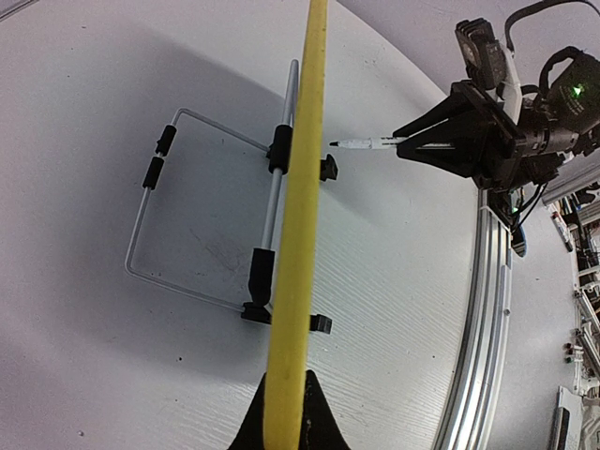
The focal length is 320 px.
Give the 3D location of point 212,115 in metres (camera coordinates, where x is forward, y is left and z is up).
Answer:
(0.298, 0.079, 0.102)

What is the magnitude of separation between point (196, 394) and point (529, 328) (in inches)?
21.70

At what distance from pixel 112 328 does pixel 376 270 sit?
10.12 inches

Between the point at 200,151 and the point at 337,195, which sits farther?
the point at 337,195

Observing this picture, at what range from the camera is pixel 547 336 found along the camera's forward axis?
1.552 feet

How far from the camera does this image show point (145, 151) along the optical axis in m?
0.253

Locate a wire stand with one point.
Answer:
(187, 216)

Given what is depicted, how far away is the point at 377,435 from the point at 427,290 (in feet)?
0.586

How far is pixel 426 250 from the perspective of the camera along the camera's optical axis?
1.244 feet

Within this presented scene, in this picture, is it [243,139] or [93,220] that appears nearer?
[93,220]

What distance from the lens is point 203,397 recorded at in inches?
8.10

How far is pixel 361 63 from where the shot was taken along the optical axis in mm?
478

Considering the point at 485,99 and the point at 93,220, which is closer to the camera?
the point at 93,220

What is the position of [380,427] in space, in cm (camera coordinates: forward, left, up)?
(26.2, -8.7, -20.5)

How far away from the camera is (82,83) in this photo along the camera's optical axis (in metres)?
0.243

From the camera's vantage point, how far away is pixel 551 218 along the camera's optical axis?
68.5 centimetres

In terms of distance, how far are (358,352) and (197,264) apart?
17.0cm

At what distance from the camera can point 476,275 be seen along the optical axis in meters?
0.414
